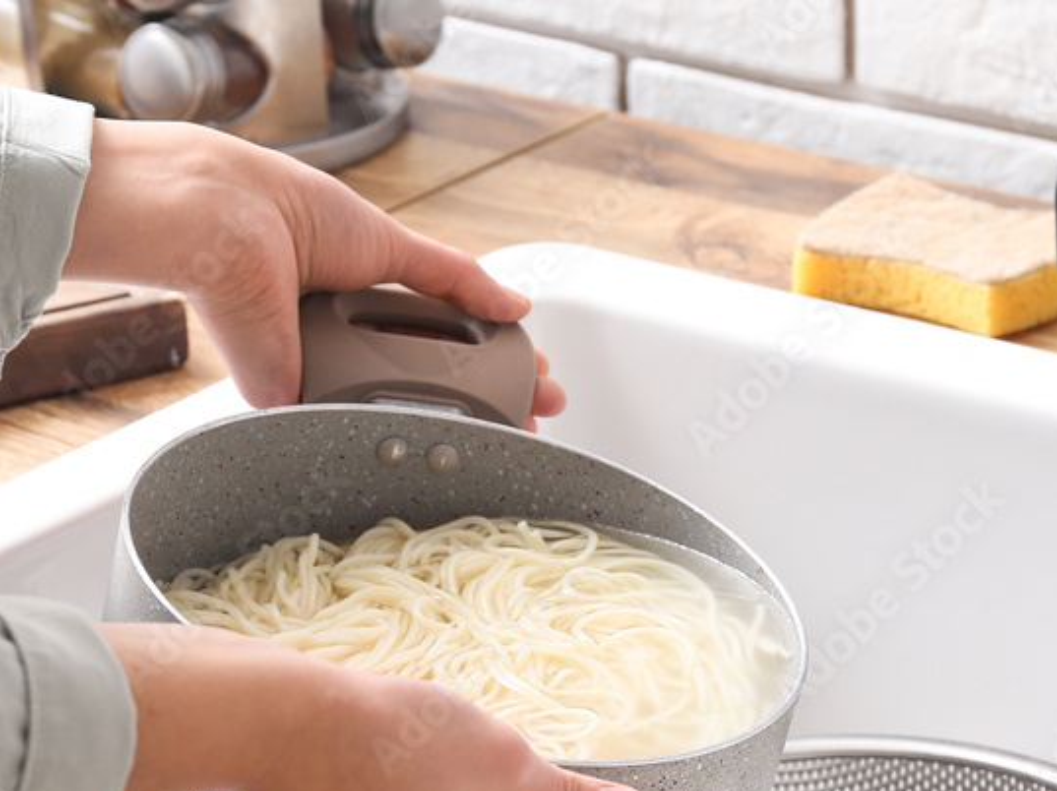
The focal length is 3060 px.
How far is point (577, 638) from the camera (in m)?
0.88
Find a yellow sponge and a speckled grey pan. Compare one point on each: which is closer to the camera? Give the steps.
Yellow sponge: pixel (937, 260), depth ≈ 109.1 cm
Speckled grey pan: pixel (420, 488), depth ≈ 92.8 cm
Comparison: 92.8 < 109.1
Answer: speckled grey pan
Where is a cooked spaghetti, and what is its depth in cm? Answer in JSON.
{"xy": [518, 628], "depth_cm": 88.7}
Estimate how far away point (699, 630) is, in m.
0.89
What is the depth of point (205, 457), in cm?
87.9
